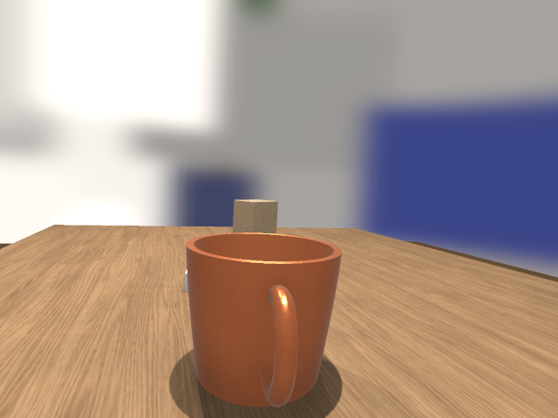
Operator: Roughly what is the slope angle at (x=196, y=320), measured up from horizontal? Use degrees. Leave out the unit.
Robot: 82
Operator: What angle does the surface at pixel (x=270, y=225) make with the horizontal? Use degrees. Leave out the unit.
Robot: 90
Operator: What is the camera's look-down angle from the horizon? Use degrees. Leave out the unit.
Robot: 4
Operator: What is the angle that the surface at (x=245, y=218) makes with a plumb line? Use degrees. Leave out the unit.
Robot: 0
